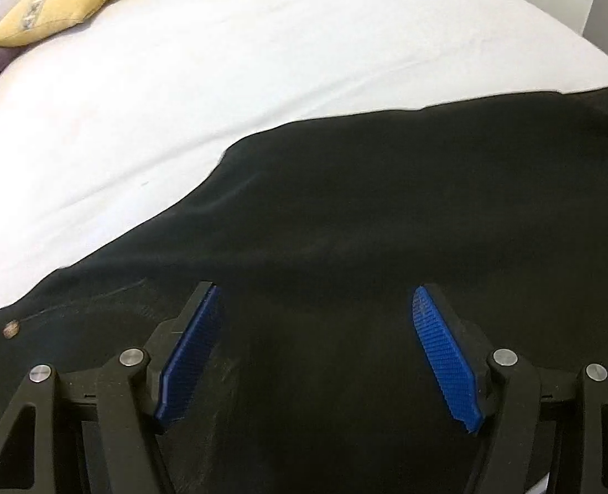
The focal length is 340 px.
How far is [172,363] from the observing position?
0.07 meters

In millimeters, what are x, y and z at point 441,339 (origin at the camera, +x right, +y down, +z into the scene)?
(38, 27, 89)

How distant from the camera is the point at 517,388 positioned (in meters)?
0.06

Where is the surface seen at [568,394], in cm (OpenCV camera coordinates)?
(6.3, 3.8, 5.9)

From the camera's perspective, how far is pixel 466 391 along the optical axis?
6.8 centimetres

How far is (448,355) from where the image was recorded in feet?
0.27

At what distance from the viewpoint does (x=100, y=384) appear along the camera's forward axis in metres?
0.06

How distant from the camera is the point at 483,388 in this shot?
6.6 centimetres

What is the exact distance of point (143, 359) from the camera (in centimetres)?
7.3

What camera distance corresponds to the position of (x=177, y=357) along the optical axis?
0.08 meters

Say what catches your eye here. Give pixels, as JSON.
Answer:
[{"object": "white bed", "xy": [271, 54]}, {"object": "rivet", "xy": [11, 328]}]
